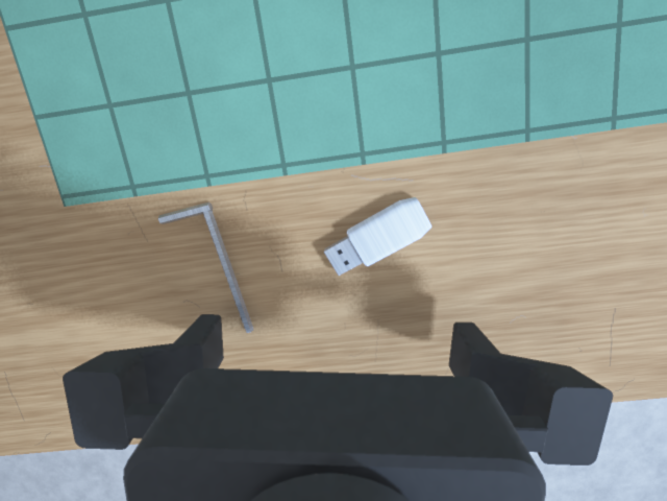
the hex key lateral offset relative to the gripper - 4.9 cm to the left
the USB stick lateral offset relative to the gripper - 1.7 cm to the right
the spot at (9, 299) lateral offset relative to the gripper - 14.8 cm to the left
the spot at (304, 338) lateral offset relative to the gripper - 1.4 cm to the left
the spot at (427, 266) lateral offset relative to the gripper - 3.8 cm to the right
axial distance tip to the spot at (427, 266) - 1.5 cm
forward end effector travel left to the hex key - 1.3 cm
